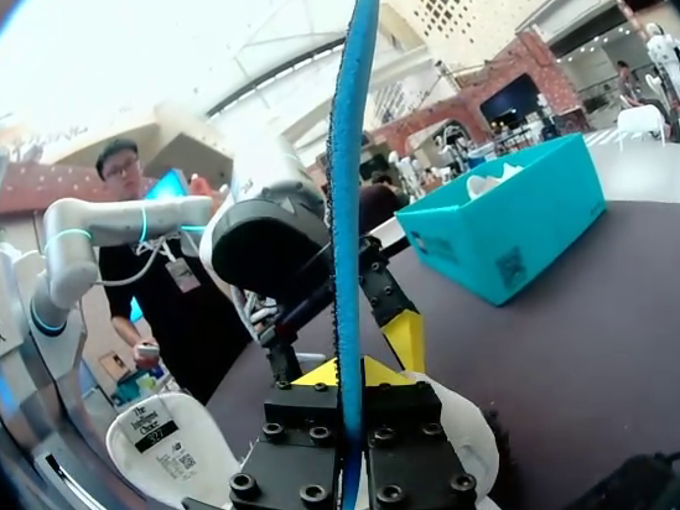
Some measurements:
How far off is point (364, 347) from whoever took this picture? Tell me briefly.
Around 16.2 in.
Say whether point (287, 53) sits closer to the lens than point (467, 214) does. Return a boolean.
false
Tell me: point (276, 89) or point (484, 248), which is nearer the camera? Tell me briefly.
That's point (484, 248).
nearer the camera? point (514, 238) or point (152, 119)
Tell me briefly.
That would be point (514, 238).
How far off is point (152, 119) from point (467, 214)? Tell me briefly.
That's roughly 287.4 in.
